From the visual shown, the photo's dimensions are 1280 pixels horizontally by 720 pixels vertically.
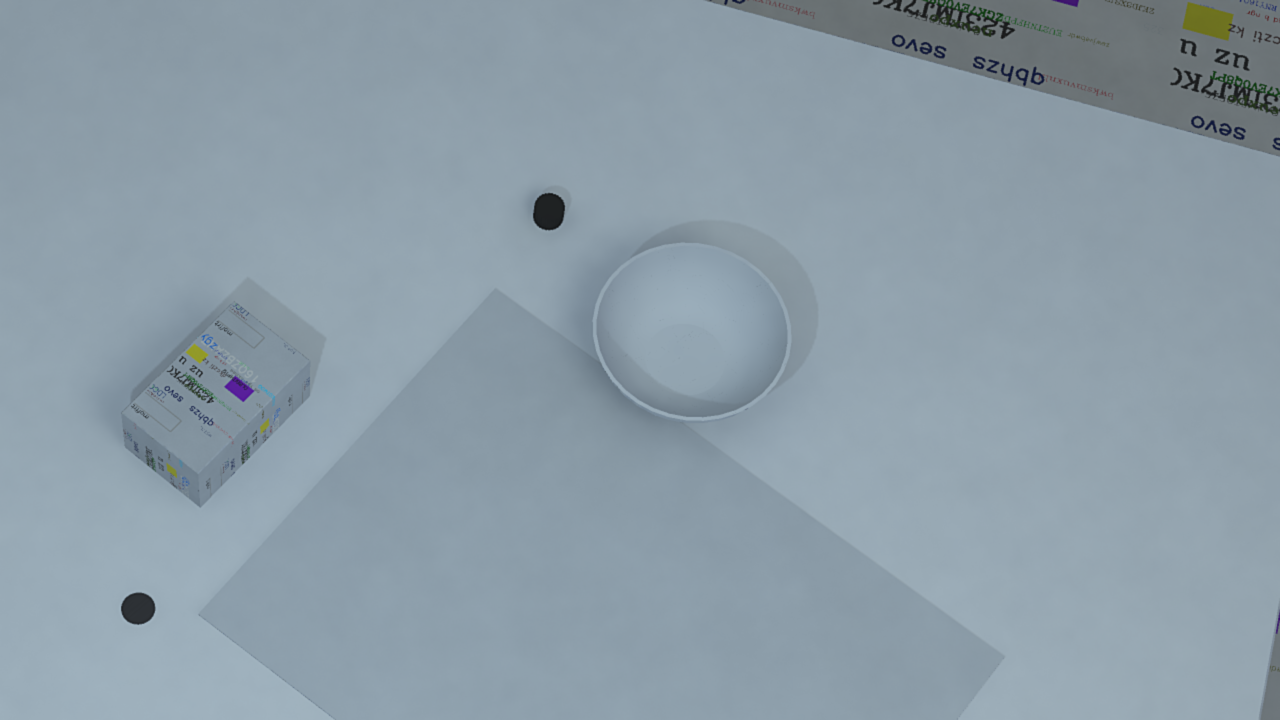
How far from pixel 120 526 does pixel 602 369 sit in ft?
1.300

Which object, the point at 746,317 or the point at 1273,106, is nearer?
the point at 746,317

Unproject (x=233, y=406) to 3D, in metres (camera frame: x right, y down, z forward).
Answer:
(-0.307, 0.035, 2.415)

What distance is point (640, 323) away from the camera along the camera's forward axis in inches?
99.99

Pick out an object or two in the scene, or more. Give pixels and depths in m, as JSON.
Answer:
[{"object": "box", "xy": [216, 404], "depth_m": 2.414}, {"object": "coin", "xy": [138, 608], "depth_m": 2.400}]

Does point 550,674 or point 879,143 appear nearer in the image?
point 550,674

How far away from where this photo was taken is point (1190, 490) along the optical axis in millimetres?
2533

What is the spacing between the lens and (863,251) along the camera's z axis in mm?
2601

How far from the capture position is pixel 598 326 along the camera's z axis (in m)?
2.492

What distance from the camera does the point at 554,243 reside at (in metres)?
2.577

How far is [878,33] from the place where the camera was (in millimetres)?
3734

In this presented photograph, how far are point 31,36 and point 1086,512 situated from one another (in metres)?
0.937

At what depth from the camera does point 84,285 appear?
2519 millimetres

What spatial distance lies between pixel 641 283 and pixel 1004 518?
340mm

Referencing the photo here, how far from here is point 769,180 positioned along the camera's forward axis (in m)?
2.623

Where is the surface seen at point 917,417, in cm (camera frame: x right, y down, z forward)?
(22.0, 4.6, 253.8)

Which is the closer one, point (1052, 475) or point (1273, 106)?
point (1052, 475)

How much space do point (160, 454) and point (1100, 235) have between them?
791mm
